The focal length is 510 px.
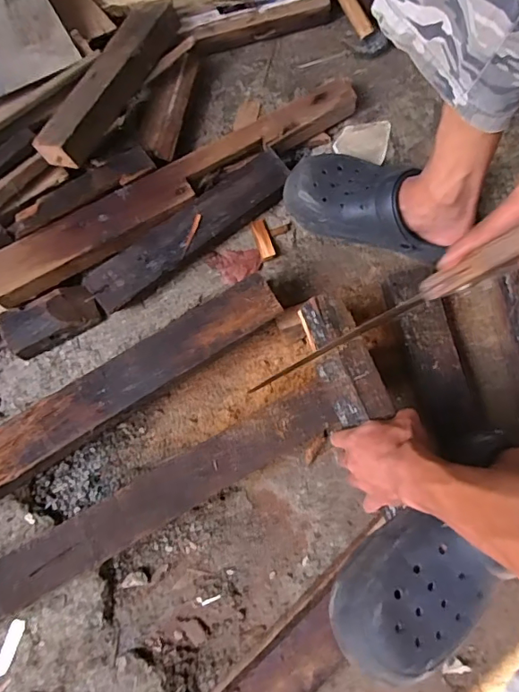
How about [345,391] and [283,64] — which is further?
[283,64]

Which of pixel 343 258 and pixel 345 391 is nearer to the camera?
pixel 345 391

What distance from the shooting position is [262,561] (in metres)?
0.676

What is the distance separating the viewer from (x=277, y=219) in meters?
0.724

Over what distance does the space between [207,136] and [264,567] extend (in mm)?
610

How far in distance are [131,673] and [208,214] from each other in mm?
576

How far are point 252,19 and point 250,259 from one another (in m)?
0.370

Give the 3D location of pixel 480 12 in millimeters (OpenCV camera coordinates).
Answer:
(195, -294, 411)

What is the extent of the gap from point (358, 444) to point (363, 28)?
2.082 feet

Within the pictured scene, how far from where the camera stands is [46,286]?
27.61 inches

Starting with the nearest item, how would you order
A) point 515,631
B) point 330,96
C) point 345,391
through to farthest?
1. point 345,391
2. point 515,631
3. point 330,96

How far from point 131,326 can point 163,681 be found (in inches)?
17.21

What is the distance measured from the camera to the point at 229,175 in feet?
2.313

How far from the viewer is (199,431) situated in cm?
69.3

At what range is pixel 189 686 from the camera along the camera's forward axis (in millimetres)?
646

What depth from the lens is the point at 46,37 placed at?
69.6 centimetres

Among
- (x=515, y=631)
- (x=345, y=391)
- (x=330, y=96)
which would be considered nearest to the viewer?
(x=345, y=391)

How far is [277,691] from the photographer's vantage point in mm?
546

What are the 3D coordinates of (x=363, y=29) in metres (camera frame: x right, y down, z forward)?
(0.164, -0.489, 0.744)

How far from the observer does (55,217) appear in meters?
0.683

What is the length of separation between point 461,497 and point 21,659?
22.72 inches

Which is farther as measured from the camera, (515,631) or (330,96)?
(330,96)

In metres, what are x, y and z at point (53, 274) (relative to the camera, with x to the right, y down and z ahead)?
(-0.263, -0.096, 0.687)
